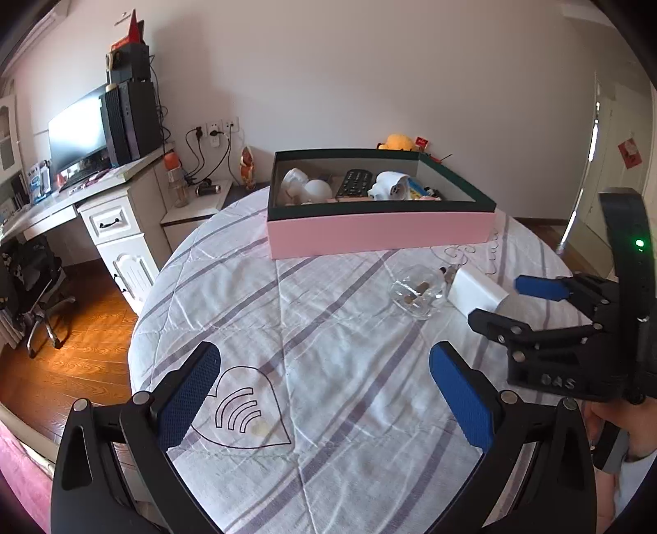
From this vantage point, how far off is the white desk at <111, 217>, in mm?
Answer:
717 millimeters.
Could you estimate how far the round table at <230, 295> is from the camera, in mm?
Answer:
220 millimeters.
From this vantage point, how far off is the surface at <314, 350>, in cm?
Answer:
17.9 centimeters.
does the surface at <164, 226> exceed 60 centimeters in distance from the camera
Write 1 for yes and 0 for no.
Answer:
1
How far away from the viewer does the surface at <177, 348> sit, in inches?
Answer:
6.8 inches.
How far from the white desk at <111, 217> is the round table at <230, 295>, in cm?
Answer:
92.3 centimeters.
